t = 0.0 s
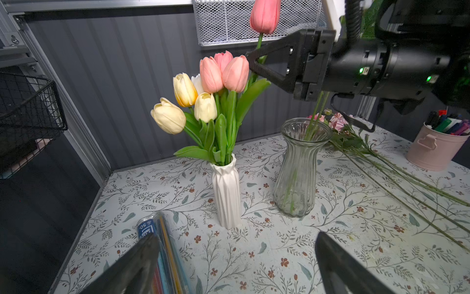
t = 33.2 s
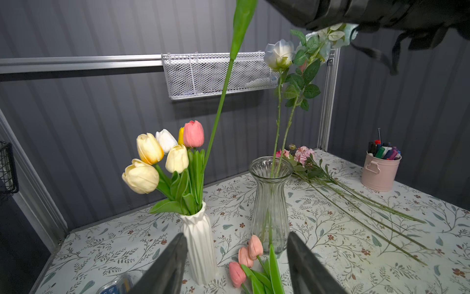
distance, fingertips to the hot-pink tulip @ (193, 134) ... 0.203m
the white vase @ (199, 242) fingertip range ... 0.269m
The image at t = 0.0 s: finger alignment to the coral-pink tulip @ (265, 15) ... Right 0.036m, up 0.130m
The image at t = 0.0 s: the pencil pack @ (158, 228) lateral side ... Left
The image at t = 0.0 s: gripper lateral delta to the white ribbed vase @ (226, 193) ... Left 0.016m
